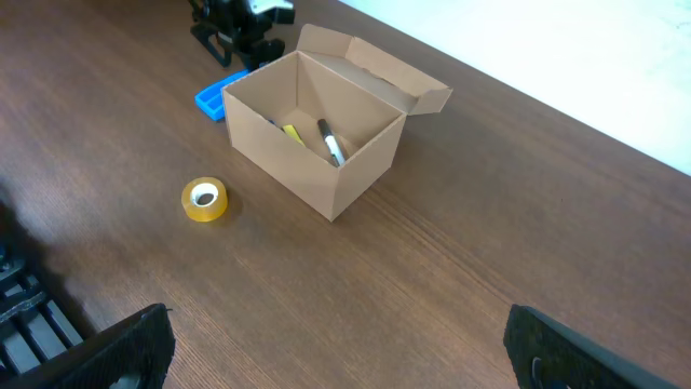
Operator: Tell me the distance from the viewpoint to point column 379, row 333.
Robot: 0.372 m
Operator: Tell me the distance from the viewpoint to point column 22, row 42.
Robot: 0.613 m
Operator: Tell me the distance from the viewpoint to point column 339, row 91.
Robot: 0.490 m
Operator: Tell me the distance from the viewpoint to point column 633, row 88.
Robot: 0.560 m
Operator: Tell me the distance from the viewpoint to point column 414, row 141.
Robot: 0.558 m
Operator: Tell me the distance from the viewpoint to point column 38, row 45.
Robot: 0.614 m
